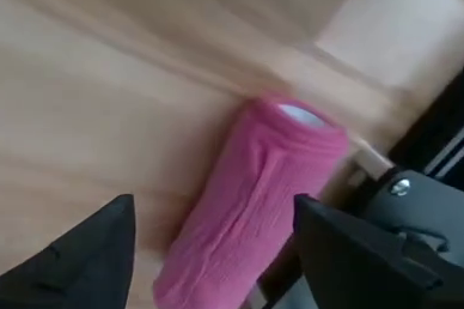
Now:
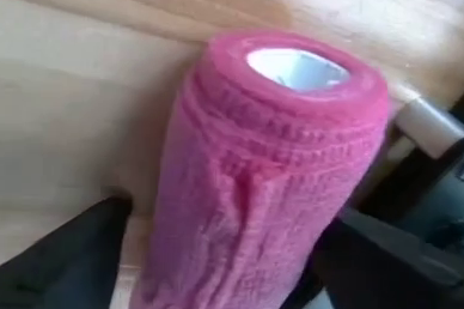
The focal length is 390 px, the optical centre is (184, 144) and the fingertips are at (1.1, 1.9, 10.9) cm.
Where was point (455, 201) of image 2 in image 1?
[388, 210]
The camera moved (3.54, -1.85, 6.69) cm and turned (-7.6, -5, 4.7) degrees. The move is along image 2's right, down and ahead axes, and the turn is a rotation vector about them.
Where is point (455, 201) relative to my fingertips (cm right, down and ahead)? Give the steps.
Same point in image 1: (388, 210)
Lens distortion: small
Corrected for the turn = (388, 210) rotated by (7.6, 5, -4.7) degrees = (434, 141)
Parallax in y = 141 − 201 = -60 px
Pixels from centre = 141 − 144 = -3 px
Depth = (focal length × move down − pixels from centre × move ahead) ÷ parallax = (390 × (-1.85) − (-3) × 6.69) ÷ (-60) = (-721.5 − (-20.07)) ÷ (-60) = -701.43 ÷ (-60) = 11.7 cm
Right of the camera = (x − centre x) × depth ÷ focal length = (455 − 184) × 11.7 ÷ 390 = 8.1 cm
Down from the camera = (y − centre y) × depth ÷ focal length = (201 − 144) × 11.7 ÷ 390 = 1.7 cm
From the fingertips = (right, down, depth) − fingertips = (8.1, 1.7, 11.7) − (1.1, 1.9, 10.9) = (7.0, -0.2, 0.8) cm
Would the fingertips close on that exact spot? no
